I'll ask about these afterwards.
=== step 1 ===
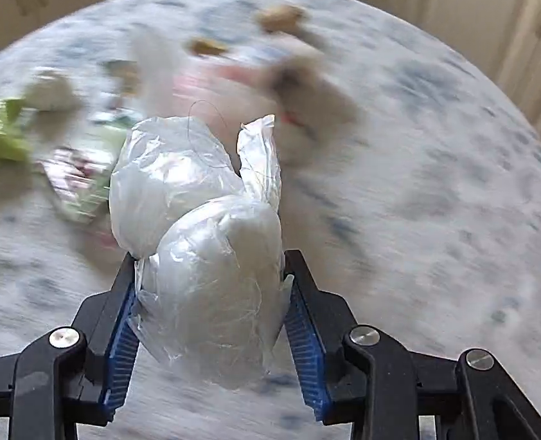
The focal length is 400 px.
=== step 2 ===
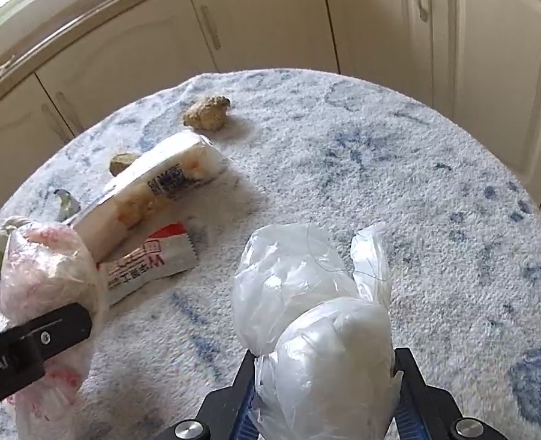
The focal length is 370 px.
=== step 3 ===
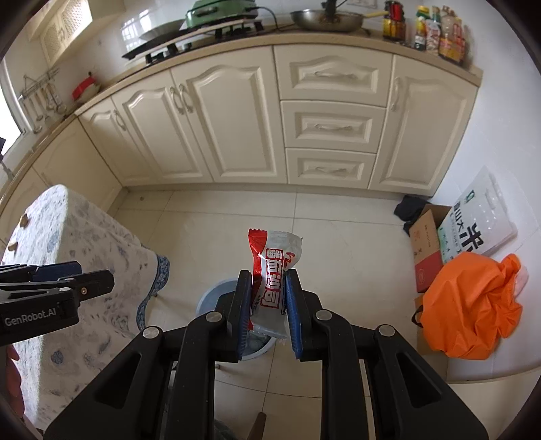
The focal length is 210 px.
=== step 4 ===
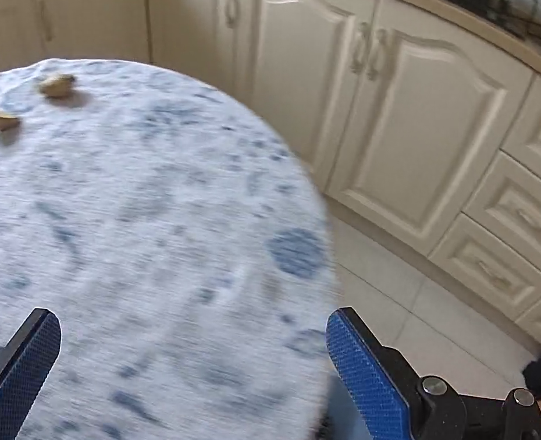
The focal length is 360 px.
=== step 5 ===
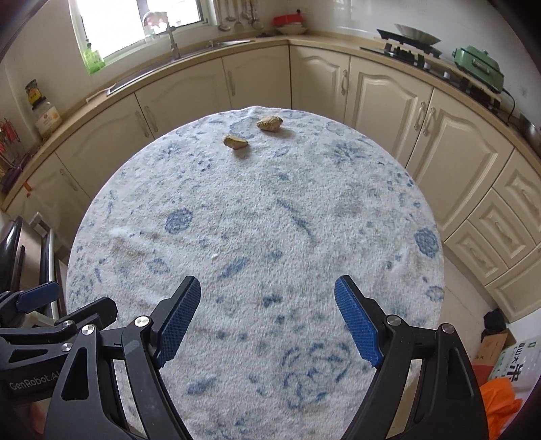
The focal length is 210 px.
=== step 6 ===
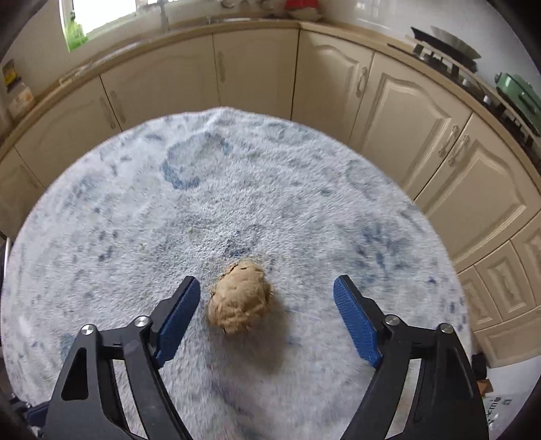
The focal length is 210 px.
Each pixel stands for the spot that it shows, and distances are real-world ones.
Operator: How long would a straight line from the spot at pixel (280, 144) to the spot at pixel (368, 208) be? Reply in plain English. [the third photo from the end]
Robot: Measured point to point, the spot at pixel (280, 144) and the spot at pixel (368, 208) are 0.853 m apart.
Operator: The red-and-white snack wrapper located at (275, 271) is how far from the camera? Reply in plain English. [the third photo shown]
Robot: The range from the camera to the red-and-white snack wrapper located at (275, 271) is 0.118 m.
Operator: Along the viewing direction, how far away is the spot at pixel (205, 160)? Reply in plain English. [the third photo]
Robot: The picture puts the spot at pixel (205, 160) at a depth of 0.982 m.
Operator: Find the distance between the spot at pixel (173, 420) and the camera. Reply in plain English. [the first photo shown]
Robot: The depth of the spot at pixel (173, 420) is 0.166 m.
